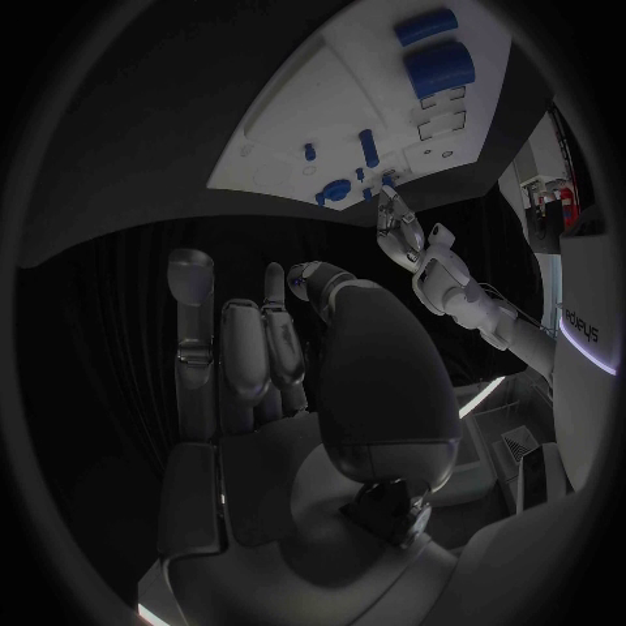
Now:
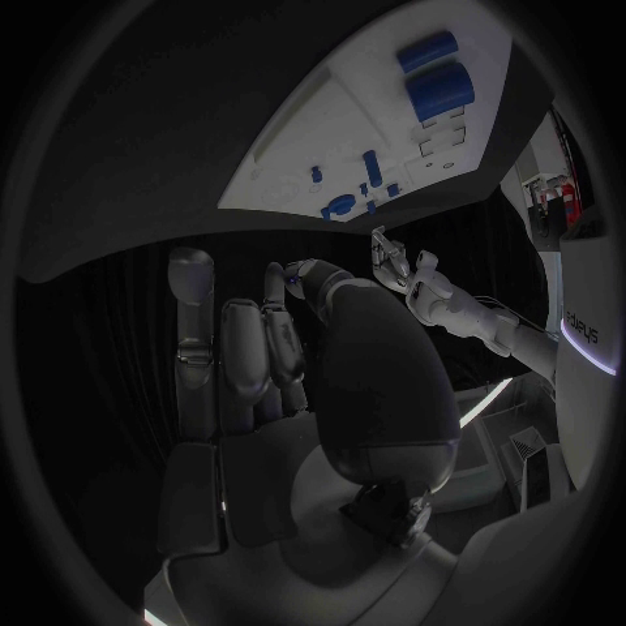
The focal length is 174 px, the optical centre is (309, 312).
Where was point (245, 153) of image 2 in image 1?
[235, 126]
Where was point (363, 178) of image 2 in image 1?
[359, 161]
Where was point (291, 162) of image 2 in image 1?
[283, 137]
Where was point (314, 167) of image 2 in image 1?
[308, 144]
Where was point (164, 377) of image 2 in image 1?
[156, 368]
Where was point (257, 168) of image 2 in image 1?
[247, 144]
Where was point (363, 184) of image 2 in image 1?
[359, 169]
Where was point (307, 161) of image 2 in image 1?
[299, 137]
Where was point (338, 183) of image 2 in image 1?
[333, 165]
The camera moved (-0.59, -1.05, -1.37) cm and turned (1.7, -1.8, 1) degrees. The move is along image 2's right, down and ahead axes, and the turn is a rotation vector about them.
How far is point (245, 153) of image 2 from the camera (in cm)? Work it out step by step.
Same point in image 1: (235, 126)
Lens distortion: too large to triangulate
Depth: about 16.5 cm
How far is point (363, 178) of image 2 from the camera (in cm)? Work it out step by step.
Same point in image 1: (359, 161)
Lens distortion: too large to triangulate
Depth: about 27.5 cm
